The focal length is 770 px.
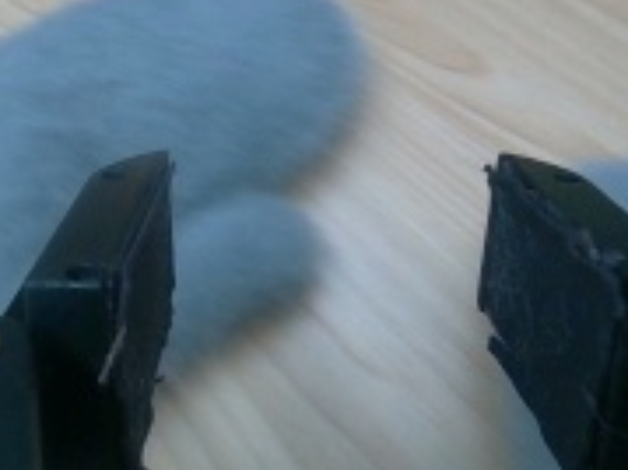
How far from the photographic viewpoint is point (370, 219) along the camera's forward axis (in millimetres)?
210

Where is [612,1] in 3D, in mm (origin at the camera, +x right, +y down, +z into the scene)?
(100, -79, 259)

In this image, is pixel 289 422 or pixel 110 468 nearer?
pixel 110 468

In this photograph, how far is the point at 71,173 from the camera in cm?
18.8

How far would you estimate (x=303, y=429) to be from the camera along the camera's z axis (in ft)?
0.589

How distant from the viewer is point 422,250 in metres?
0.206

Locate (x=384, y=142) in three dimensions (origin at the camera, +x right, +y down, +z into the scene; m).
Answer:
(0.020, -0.027, 0.223)

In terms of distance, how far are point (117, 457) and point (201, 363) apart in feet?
0.363

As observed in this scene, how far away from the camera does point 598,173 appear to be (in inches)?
8.72

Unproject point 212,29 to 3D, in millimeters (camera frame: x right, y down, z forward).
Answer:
(-28, -57, 207)

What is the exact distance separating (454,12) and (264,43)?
0.259ft

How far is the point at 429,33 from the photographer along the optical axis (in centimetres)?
24.7

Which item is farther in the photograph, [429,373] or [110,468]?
[429,373]

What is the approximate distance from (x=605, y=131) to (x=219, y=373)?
0.134m

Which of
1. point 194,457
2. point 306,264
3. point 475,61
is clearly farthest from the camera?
point 475,61

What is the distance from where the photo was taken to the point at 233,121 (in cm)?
19.5

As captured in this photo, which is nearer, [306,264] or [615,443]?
[615,443]

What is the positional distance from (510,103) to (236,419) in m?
0.125

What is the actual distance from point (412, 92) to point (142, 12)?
0.084 meters

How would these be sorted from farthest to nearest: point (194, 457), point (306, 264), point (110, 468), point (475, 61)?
point (475, 61), point (306, 264), point (194, 457), point (110, 468)

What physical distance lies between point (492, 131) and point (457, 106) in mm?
13

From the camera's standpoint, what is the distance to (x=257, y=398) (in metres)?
0.182

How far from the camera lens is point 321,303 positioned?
19.6 centimetres
